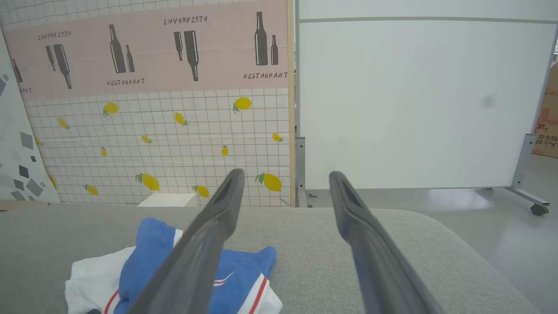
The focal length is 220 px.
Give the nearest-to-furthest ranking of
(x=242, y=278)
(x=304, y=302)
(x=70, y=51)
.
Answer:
(x=242, y=278) → (x=304, y=302) → (x=70, y=51)

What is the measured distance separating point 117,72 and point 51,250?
79.1cm

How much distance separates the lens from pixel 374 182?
1.139 metres

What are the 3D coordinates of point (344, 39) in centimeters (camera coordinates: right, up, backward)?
(29.1, 51.6, -94.7)

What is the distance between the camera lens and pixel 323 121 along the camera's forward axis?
1061 mm

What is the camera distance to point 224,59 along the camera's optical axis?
0.842m

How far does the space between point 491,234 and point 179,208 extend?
125.2 cm

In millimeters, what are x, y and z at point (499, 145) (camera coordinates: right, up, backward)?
(1098, 51, -1030)

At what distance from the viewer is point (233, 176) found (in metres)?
0.101

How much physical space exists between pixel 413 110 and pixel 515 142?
1.819 feet

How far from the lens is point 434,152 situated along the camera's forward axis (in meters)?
1.067

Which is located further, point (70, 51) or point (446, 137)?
point (446, 137)

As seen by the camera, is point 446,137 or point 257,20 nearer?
point 257,20

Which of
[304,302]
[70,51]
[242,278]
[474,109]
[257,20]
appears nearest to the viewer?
[242,278]

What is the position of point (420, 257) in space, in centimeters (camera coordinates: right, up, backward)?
(21.5, -15.5, -32.3)

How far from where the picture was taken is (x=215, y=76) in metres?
0.863

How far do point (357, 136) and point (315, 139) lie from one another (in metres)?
0.206

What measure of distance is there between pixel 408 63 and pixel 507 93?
1.632 feet

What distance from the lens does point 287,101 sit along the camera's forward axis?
87.4cm

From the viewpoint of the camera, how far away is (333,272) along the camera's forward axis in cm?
29.9

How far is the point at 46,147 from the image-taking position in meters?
1.017

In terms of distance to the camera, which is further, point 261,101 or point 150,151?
point 150,151

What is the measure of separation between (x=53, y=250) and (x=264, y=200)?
0.743 m
